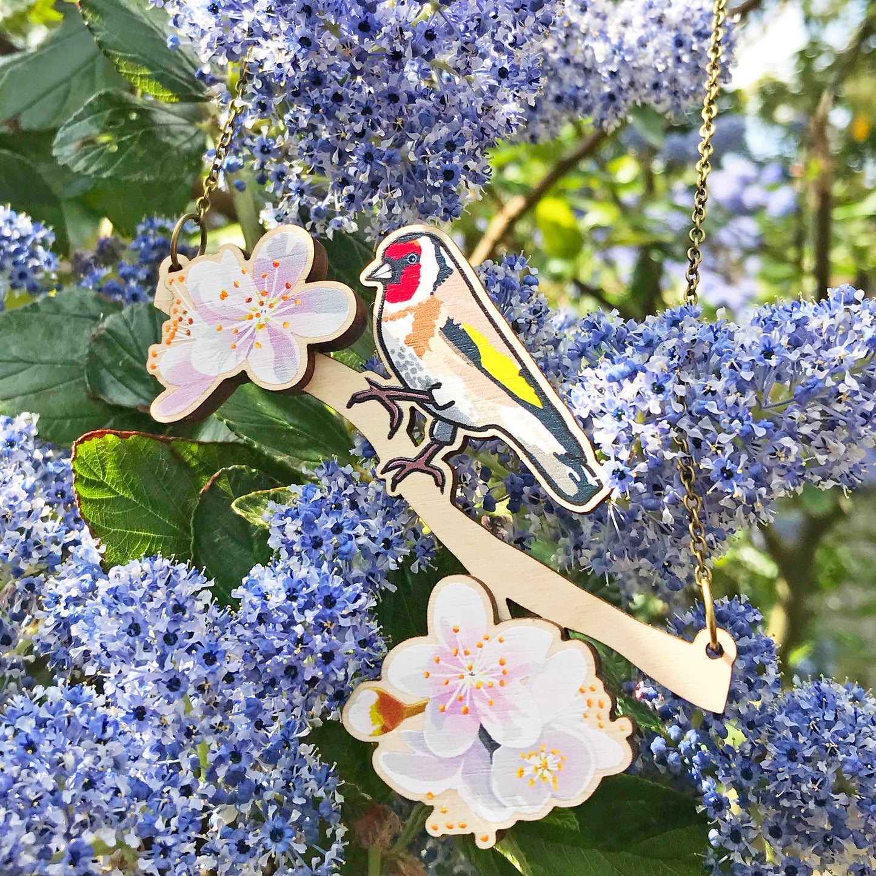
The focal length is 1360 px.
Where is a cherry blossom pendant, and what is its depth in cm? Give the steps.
Location: (467, 383)
Opposite edges: (279, 230), (590, 790)
Apparent span = sqrt((590 - 279)^2 + (790 - 230)^2) = 641 px
Real span: about 8.7 cm
Distance = focal length * real span / apparent span = 1360 * 8.7 / 641 = 18.5 cm
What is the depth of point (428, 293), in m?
0.192
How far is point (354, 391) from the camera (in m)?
0.195
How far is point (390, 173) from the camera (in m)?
0.209
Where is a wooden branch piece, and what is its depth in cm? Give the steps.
Location: (527, 568)
Opposite edges: (306, 390), (722, 708)
Apparent span = sqrt((722 - 306)^2 + (708 - 390)^2) = 524 px
Real span: about 7.1 cm
Distance = focal length * real span / apparent span = 1360 * 7.1 / 524 = 18.4 cm
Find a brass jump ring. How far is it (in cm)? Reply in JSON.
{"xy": [177, 237], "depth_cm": 20.3}
